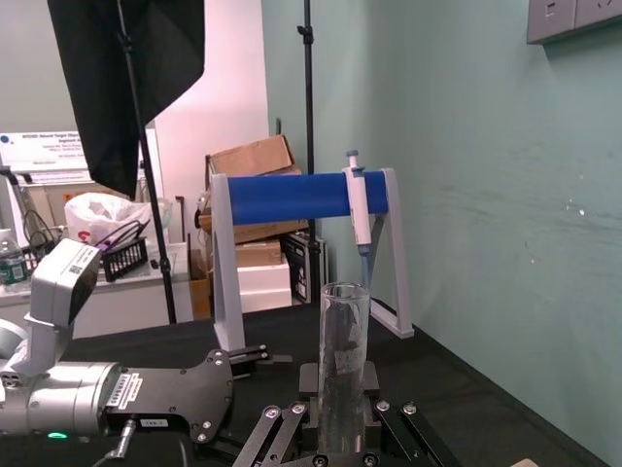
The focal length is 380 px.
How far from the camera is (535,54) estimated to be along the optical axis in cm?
70.3

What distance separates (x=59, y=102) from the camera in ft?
7.678

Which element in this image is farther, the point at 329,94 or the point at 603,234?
the point at 329,94

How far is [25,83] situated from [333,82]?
6.458 ft

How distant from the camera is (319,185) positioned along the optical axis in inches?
23.33

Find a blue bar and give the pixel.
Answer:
[302, 195]

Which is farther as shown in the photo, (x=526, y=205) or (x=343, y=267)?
(x=343, y=267)

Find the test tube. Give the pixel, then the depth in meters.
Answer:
(342,370), 0.145 meters

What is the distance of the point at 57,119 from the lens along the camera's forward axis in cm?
235.2

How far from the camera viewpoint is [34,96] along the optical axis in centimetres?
229.6

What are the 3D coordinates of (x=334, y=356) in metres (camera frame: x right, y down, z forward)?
(0.008, 0.044, 0.145)

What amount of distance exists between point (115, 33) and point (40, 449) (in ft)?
3.142

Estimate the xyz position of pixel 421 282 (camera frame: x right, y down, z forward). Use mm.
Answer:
(316, 128, 1137)

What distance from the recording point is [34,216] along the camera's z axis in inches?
57.26

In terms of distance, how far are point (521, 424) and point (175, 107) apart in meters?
2.541

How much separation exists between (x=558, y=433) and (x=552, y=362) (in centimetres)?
37.8

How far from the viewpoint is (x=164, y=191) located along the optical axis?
99.40 inches

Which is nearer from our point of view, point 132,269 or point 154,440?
point 154,440

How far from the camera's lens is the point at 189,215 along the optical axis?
2.587 metres
